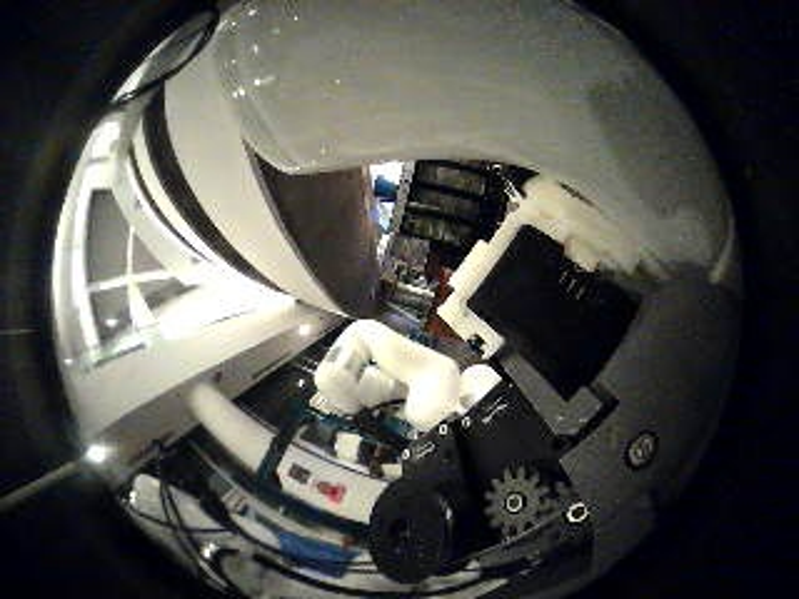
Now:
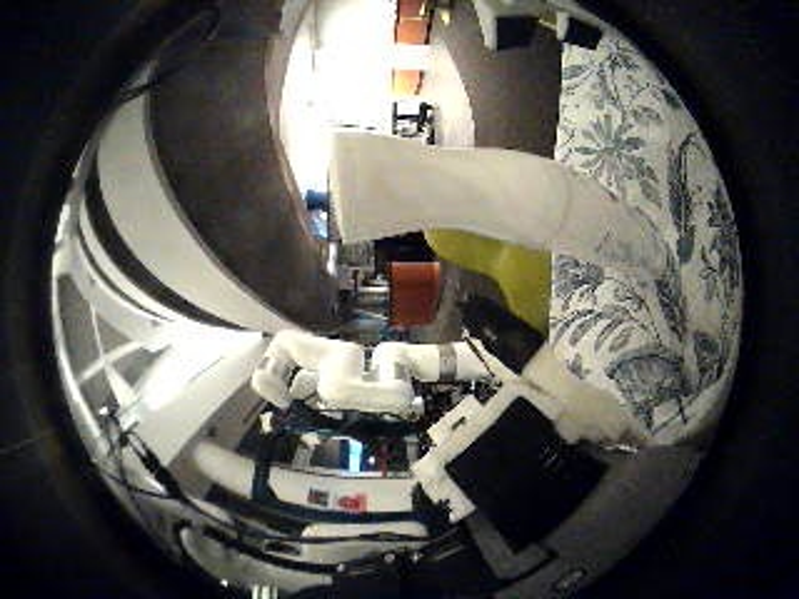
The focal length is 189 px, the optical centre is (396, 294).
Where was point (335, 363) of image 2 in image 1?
[437, 382]
